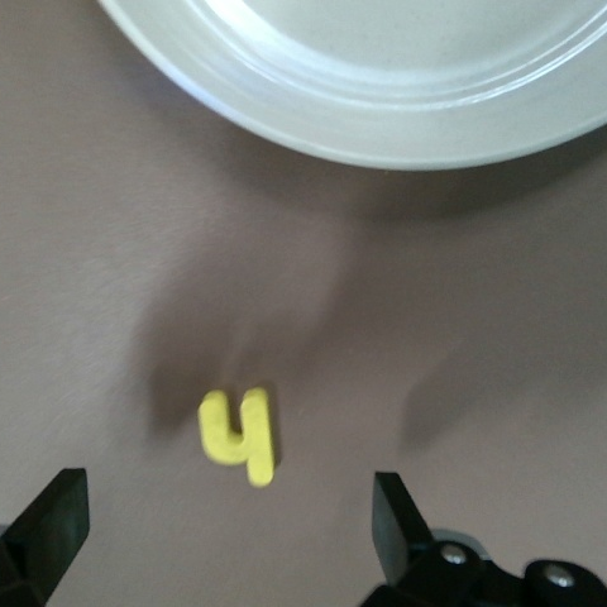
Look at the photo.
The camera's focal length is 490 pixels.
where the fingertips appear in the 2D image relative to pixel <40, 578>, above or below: above
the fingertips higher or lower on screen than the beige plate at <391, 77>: lower
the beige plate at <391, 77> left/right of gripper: right
